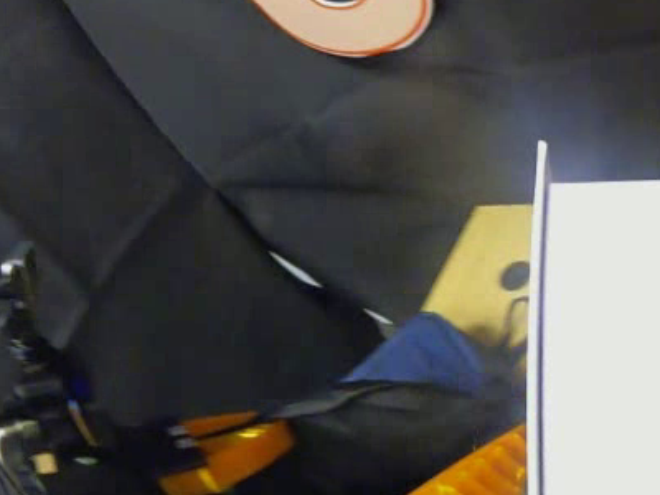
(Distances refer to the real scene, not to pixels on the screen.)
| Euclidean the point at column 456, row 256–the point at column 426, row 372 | 28.5 cm |
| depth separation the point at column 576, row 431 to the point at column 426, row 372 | 50.5 cm |
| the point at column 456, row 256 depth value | 81.1 cm |
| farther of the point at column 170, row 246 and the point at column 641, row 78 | the point at column 170, row 246 |
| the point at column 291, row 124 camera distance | 69.4 cm |
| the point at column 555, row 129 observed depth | 50.8 cm |
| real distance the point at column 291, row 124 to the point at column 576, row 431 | 65.8 cm |
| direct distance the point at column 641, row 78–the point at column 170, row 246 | 72.8 cm |
